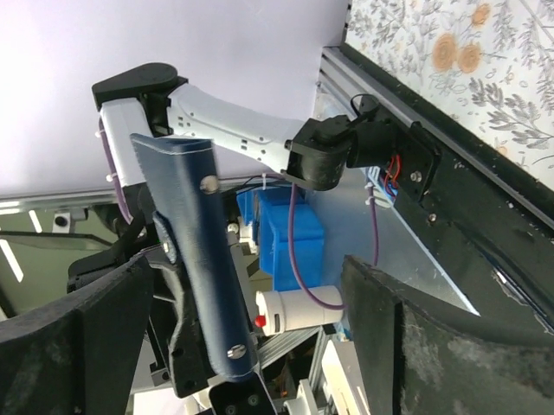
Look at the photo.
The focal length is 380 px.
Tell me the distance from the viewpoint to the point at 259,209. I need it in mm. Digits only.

965

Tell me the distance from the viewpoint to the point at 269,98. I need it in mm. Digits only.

781

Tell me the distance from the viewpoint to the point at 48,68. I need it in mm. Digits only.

635

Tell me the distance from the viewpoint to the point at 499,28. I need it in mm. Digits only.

356

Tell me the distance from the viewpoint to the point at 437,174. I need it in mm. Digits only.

455

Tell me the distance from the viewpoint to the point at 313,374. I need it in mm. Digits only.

951

